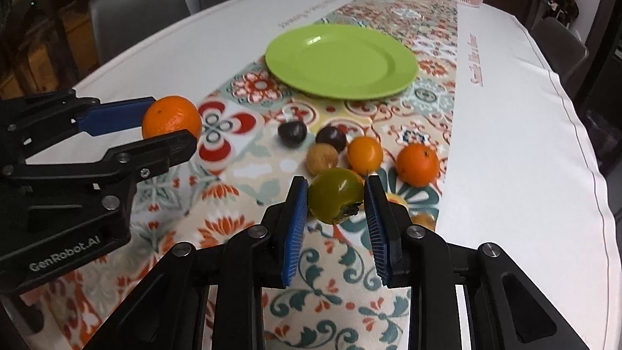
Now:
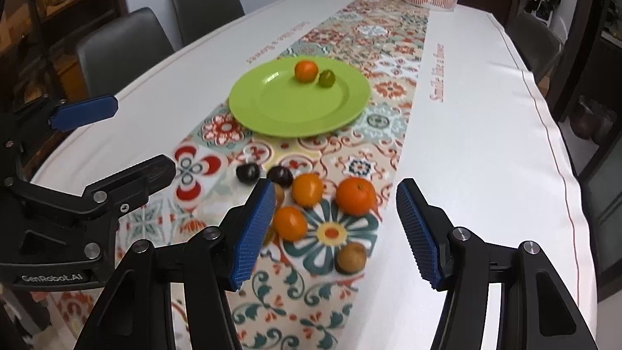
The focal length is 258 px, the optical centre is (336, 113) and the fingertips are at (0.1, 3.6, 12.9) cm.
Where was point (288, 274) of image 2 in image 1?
[344, 253]
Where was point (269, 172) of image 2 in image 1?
[319, 133]
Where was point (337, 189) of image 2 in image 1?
[397, 156]
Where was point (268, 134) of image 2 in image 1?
[313, 94]
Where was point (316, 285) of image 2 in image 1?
[377, 266]
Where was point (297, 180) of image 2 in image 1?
[353, 143]
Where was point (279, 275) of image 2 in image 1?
[333, 254]
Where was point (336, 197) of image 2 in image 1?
[396, 165]
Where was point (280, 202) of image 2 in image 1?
[333, 165]
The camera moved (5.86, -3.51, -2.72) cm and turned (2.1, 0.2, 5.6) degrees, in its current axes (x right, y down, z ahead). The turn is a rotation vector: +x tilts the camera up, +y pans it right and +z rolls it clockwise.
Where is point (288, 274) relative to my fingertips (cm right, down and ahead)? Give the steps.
Match in image 1: (344, 253)
Lens distortion: too large to triangulate
Estimated depth ≈ 19.6 cm
Right of the camera ≈ -4.3 cm
Down from the camera ≈ 14.5 cm
From the fingertips = (right, down, depth) - fingertips = (-4.3, 14.5, 19.6) - (0.1, 3.6, 12.9) = (-4.4, 10.9, 6.7) cm
Between the fingers? no
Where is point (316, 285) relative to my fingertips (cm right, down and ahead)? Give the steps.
Match in image 1: (377, 266)
Lens distortion: too large to triangulate
Estimated depth ≈ 18.9 cm
Right of the camera ≈ -1.8 cm
Down from the camera ≈ 15.1 cm
From the fingertips = (right, down, depth) - fingertips = (-1.8, 15.1, 18.9) - (0.1, 3.6, 12.9) = (-1.9, 11.5, 6.0) cm
Between the fingers? no
